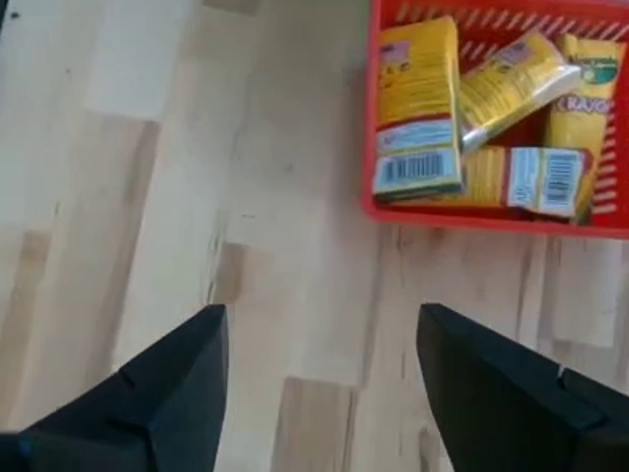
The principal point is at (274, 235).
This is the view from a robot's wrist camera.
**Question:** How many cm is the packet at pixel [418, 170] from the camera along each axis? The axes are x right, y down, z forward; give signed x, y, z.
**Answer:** (5.6, -2.6, 21.6)

